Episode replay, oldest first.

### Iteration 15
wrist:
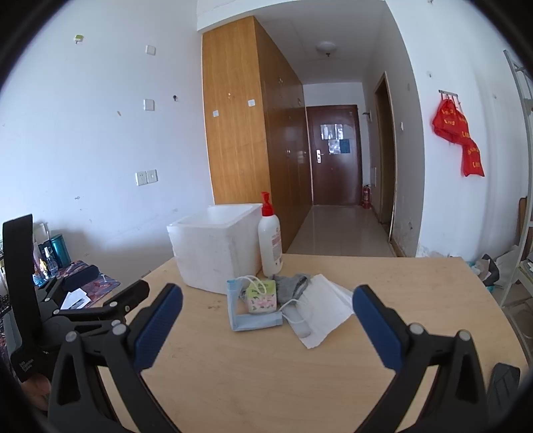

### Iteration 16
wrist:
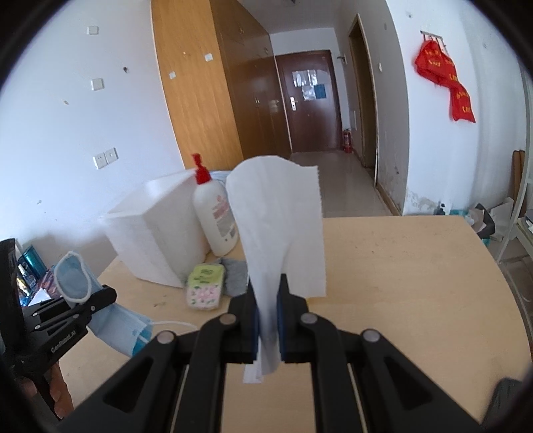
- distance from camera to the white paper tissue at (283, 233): 113 mm.
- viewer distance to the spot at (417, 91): 832 mm.
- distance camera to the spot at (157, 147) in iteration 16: 1336 mm.
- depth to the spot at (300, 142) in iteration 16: 3628 mm.
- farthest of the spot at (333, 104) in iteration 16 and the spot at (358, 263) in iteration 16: The spot at (333, 104) in iteration 16.
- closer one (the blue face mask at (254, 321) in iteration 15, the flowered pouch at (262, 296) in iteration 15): The blue face mask.
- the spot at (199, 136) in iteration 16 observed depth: 1496 mm.
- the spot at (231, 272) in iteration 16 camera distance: 319 mm.
